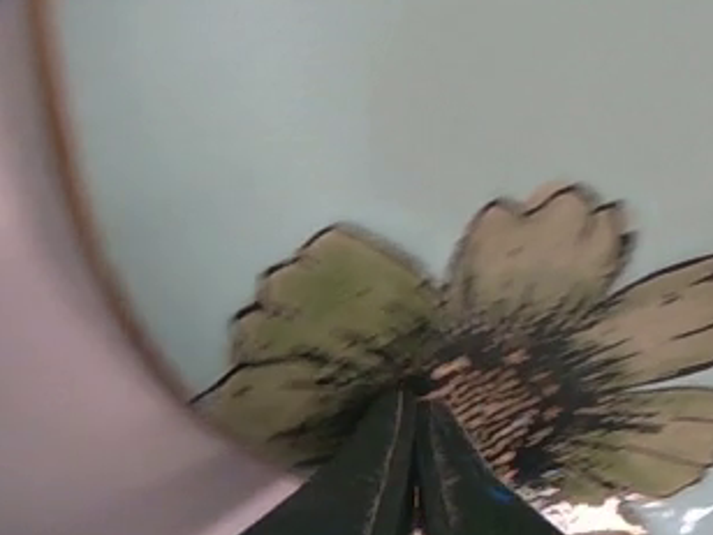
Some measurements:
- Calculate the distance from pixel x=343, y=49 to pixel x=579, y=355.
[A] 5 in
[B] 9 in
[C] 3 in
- C
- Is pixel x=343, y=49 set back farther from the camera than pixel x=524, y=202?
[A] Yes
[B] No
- B
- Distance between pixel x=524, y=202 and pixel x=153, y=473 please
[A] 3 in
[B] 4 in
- A
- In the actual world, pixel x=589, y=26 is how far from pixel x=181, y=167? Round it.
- 2 in
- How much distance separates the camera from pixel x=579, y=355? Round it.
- 6 in
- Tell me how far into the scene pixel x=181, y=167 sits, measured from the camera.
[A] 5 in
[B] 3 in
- A
